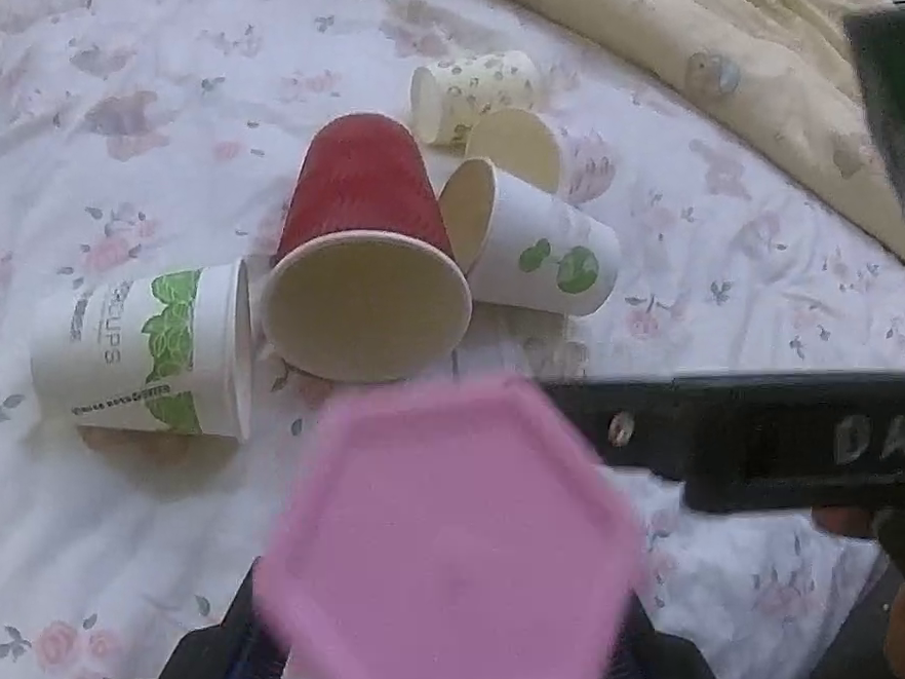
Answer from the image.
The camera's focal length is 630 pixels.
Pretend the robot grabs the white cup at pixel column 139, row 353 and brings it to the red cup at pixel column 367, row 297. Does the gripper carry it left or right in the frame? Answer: right
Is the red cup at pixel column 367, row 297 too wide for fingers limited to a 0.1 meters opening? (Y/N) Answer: N.
